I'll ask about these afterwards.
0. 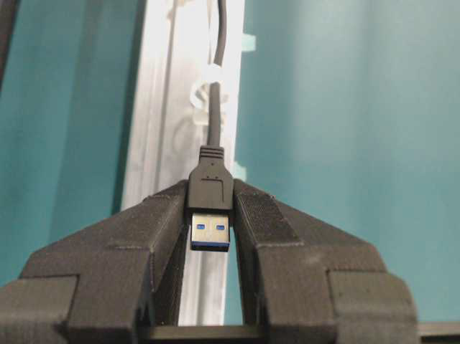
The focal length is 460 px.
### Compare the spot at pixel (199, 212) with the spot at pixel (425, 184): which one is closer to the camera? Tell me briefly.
Closer: the spot at pixel (199, 212)

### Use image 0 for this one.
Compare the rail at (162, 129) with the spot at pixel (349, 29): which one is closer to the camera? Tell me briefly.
The rail at (162, 129).

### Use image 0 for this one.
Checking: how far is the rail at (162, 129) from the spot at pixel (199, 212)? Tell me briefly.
About 12.8 cm, straight-line.

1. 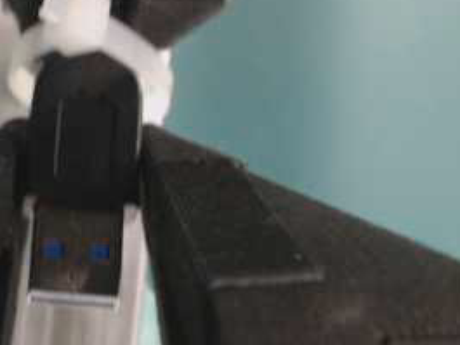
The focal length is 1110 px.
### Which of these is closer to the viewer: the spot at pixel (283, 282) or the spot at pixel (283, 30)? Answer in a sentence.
That would be the spot at pixel (283, 282).

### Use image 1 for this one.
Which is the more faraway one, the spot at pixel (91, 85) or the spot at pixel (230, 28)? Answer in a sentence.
The more distant is the spot at pixel (230, 28).

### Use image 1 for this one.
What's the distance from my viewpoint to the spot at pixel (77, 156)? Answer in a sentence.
The depth is 15.2 cm.

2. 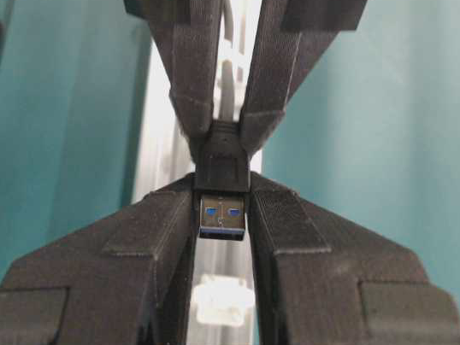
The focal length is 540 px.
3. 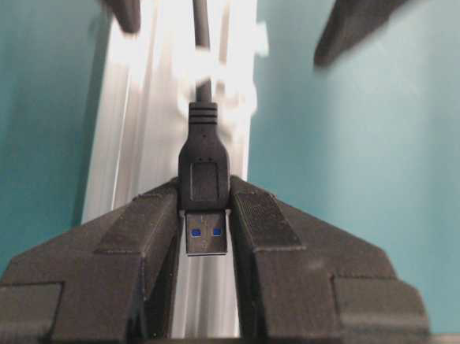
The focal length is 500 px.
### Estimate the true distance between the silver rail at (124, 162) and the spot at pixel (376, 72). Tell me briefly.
Just about 12.8 cm.

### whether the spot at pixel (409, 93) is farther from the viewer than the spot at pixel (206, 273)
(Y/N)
Y

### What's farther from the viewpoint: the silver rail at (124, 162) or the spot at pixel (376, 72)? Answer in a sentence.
That would be the spot at pixel (376, 72).

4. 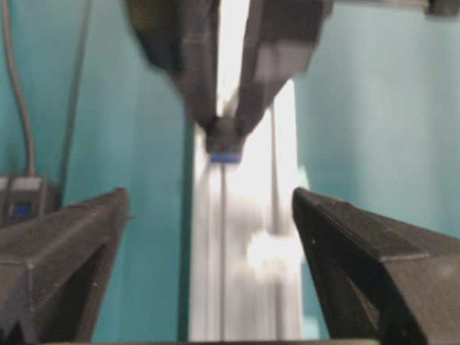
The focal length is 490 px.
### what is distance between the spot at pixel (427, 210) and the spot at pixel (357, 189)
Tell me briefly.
Roughly 4.3 cm in a straight line.

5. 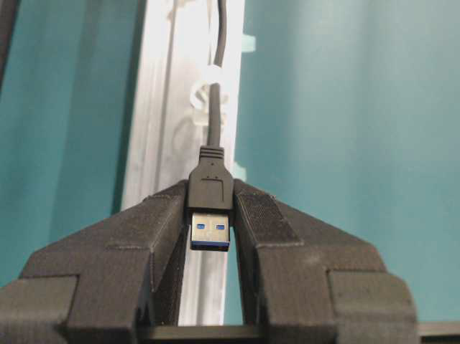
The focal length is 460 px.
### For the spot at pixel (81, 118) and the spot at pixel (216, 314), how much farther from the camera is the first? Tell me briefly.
4.2 cm more distance.

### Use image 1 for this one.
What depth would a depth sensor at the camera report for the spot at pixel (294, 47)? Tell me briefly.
Maybe 22.8 cm.

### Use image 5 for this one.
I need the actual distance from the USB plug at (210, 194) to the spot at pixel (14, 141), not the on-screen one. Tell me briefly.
Around 17.6 cm.

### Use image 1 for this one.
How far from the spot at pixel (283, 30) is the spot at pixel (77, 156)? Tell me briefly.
About 8.7 cm, straight-line.

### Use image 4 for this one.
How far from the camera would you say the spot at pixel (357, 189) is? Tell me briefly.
About 30.6 cm from the camera.

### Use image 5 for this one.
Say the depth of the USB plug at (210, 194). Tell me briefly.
About 15.3 cm from the camera.

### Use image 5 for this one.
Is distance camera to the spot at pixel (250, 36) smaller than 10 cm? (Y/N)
N

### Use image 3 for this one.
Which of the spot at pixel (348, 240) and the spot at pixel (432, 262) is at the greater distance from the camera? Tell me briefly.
The spot at pixel (432, 262), I'd say.

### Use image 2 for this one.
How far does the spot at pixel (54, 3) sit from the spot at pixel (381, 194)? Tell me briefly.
Around 21.5 cm.

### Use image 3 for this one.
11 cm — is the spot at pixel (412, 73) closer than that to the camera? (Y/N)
N

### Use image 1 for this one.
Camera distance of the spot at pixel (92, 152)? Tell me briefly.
About 15.3 cm.

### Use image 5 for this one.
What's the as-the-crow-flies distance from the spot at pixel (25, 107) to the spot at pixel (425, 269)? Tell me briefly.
Just about 26.5 cm.

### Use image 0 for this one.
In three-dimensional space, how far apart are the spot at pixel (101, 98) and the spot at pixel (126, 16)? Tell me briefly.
Around 6.0 cm, point to point.

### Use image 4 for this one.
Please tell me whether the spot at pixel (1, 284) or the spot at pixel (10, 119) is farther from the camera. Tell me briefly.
Farther: the spot at pixel (10, 119)

